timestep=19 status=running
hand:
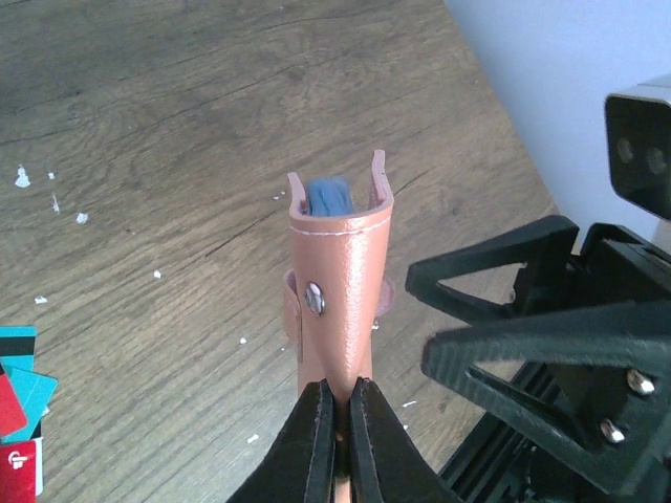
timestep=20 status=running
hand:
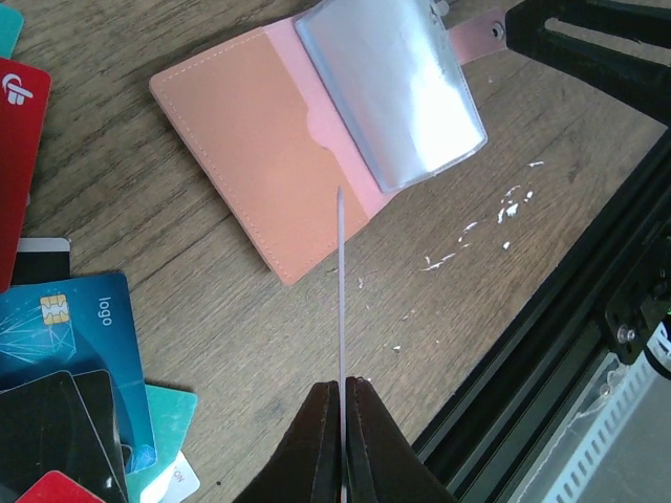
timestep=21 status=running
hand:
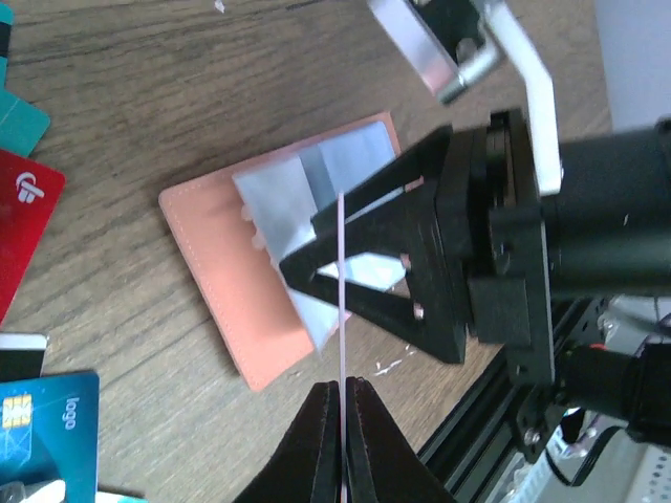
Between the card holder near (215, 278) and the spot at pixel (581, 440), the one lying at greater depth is the spot at pixel (581, 440).
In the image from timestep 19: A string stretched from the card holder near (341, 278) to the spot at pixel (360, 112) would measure three hundred eighty-three millimetres.
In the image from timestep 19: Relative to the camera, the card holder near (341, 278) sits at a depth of seventy-five millimetres.
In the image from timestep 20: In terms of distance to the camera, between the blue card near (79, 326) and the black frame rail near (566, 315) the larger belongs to the black frame rail.
